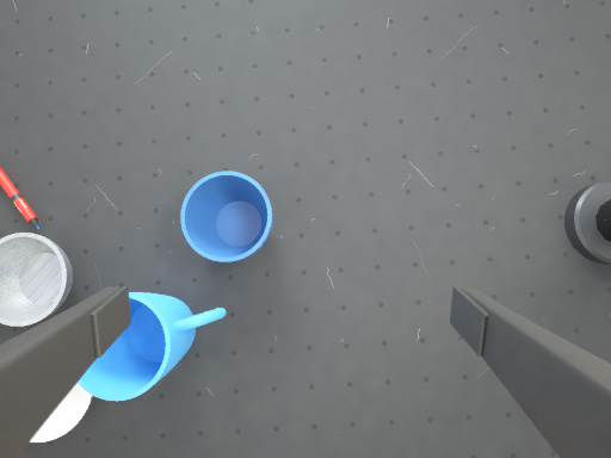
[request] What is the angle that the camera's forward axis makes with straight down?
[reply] About 6 degrees
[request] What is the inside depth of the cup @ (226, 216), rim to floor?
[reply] About 2.4 inches
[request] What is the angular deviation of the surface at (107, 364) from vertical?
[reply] About 5 degrees
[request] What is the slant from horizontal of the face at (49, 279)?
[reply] About 0 degrees
